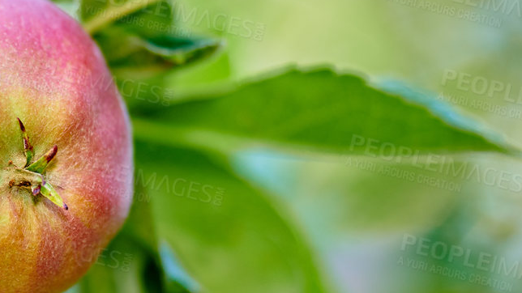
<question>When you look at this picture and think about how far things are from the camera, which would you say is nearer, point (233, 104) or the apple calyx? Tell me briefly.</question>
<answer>The apple calyx is closest.</answer>
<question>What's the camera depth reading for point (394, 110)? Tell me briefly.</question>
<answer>Around 33.7 centimeters.</answer>
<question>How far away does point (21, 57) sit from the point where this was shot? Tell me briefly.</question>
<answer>Point (21, 57) sits about 28.8 centimeters away.</answer>
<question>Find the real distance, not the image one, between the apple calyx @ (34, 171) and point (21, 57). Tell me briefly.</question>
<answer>It comes to 2.2 centimeters.</answer>
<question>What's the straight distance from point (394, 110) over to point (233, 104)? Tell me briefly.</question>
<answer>About 3.9 centimeters apart.</answer>
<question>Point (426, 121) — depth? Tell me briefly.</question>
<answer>Around 33.4 centimeters.</answer>
